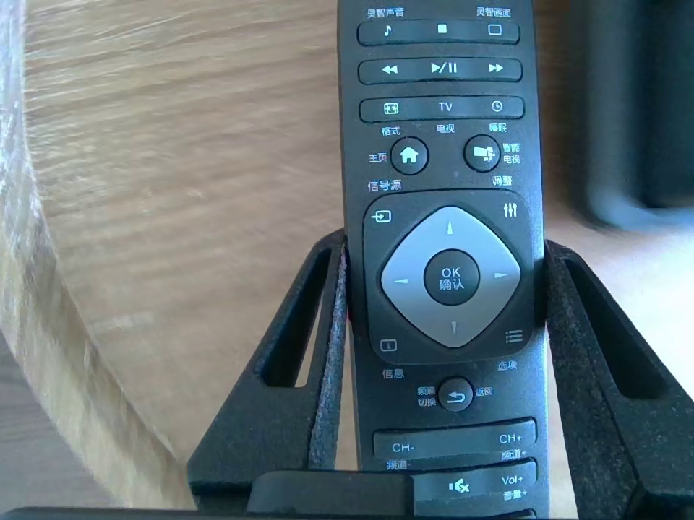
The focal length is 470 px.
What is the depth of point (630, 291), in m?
0.184
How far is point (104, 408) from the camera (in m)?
0.157
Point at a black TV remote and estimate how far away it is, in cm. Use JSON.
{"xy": [438, 56], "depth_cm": 11.4}
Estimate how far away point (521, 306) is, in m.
0.114
